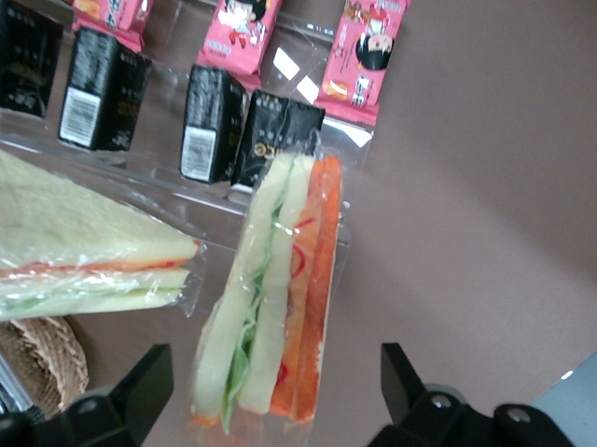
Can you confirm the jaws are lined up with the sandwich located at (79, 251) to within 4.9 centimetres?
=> no
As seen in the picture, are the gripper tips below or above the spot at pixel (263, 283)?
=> below
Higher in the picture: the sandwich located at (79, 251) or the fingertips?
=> the sandwich located at (79, 251)
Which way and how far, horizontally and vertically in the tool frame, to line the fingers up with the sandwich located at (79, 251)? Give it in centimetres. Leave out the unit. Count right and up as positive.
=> (-10.3, 3.6)
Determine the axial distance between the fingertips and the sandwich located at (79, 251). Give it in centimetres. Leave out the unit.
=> 2.9
